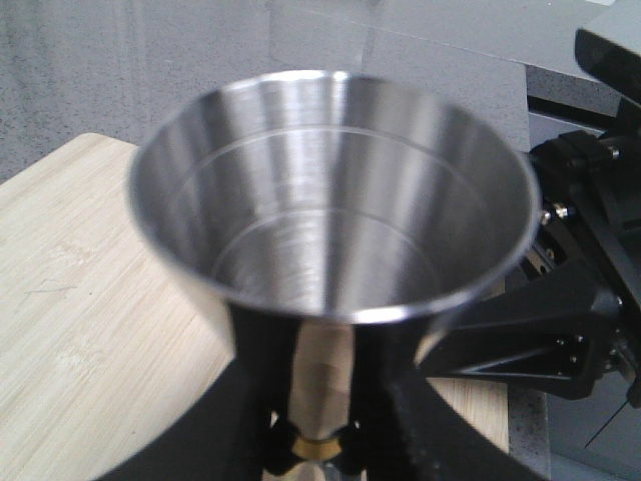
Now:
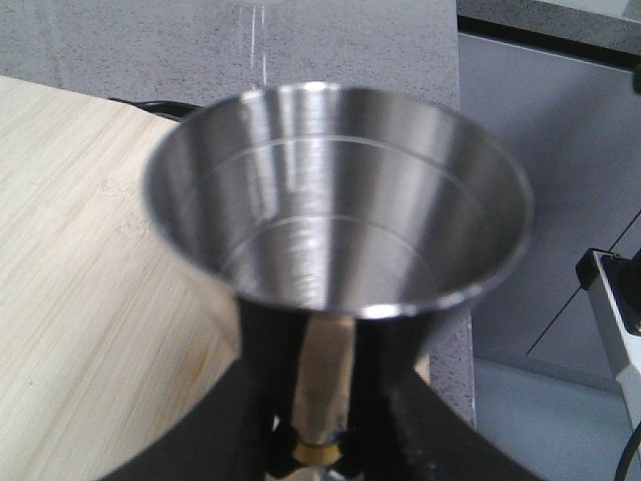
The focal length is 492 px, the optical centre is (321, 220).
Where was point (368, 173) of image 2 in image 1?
moved
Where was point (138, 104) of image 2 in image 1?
hidden
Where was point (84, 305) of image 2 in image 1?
[182, 361]
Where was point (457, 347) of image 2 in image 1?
[534, 440]
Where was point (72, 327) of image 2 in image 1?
[171, 381]
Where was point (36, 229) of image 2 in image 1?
[143, 285]
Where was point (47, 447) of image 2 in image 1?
out of view
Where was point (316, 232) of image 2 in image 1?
moved
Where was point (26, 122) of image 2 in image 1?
hidden
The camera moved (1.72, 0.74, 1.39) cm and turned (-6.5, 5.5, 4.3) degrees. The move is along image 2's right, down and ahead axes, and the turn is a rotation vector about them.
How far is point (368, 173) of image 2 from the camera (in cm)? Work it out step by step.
In image 1: it moved, so can't triangulate
Estimated depth ≈ 9.7 cm
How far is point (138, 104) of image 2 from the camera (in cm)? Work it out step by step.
In image 1: hidden, so can't triangulate
Estimated depth ≈ 31.2 cm
